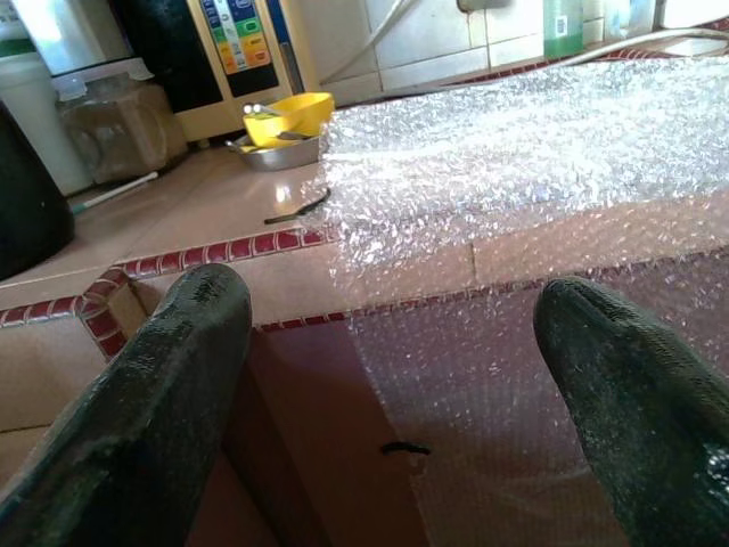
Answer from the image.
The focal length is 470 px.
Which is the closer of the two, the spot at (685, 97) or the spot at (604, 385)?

spot at (604, 385)

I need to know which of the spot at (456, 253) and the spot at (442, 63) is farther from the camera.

spot at (442, 63)

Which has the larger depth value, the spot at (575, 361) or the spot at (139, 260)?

spot at (139, 260)

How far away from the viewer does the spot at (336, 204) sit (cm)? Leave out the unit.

35.5

